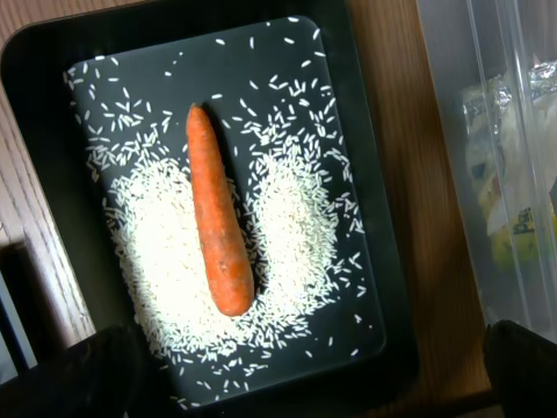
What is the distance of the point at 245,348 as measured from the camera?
275 millimetres

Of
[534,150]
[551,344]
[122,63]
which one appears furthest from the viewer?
[122,63]

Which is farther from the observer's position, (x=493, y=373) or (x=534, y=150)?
(x=534, y=150)

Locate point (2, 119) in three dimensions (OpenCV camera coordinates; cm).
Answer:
(-17.1, -5.6, 24.6)

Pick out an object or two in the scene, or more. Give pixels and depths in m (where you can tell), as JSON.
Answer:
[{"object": "carrot", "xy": [216, 209], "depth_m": 0.241}, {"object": "black tray", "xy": [38, 70], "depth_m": 0.227}, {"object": "clear tub", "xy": [479, 138]}]

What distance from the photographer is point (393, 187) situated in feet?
0.862

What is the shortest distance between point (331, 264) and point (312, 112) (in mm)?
107

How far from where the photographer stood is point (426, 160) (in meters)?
0.261

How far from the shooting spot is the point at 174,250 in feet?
0.856

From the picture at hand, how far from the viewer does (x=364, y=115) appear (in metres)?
0.223

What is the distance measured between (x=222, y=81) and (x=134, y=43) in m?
0.056

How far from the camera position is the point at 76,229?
0.231 m

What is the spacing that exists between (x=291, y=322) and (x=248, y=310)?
32 millimetres

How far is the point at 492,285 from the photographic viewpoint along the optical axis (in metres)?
0.265

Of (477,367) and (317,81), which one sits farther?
(477,367)

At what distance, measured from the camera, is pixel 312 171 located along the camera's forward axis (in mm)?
258

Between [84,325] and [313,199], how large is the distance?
180 millimetres

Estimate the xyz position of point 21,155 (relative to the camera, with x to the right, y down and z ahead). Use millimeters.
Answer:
(-162, -34, 249)
